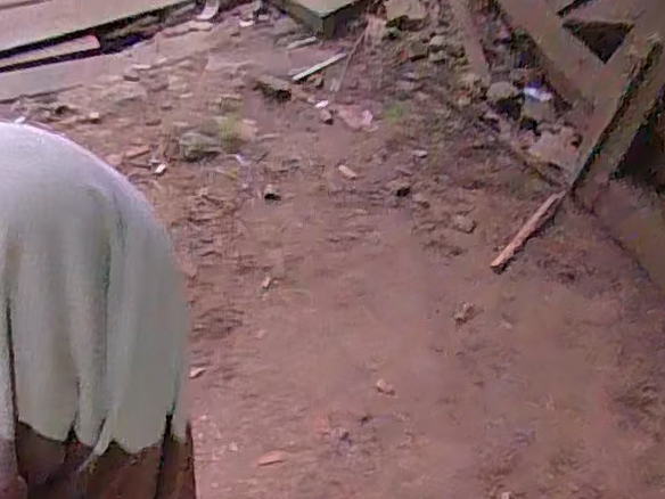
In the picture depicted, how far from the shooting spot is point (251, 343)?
31.16 inches

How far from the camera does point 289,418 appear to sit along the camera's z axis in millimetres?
722

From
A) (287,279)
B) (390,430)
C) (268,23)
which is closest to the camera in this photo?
(390,430)

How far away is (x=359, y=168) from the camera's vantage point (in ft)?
3.170

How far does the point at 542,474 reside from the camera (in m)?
0.694

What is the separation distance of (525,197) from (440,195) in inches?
5.33

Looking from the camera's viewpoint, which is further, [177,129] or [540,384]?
[177,129]

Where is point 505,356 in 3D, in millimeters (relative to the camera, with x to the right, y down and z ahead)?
(203, 126, 781)

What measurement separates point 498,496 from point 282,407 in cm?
24.3

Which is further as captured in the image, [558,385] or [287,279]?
[287,279]

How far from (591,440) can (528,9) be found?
66.5 cm

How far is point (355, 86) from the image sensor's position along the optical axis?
105.5cm

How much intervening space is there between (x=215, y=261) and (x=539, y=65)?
573 millimetres

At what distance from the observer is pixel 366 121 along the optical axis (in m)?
1.026

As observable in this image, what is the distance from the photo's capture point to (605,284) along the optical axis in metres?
0.868

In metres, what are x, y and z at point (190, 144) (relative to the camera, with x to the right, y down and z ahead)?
(-0.210, -0.156, 0.981)

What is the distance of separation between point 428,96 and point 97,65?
0.545 metres

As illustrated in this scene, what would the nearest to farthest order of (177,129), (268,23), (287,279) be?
(287,279), (177,129), (268,23)

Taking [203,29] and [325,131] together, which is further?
[203,29]

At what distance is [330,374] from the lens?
75.9cm

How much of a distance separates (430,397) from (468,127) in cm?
44.9

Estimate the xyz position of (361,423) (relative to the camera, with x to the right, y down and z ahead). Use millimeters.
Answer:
(31, 188, 717)

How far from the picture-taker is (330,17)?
43.29 inches
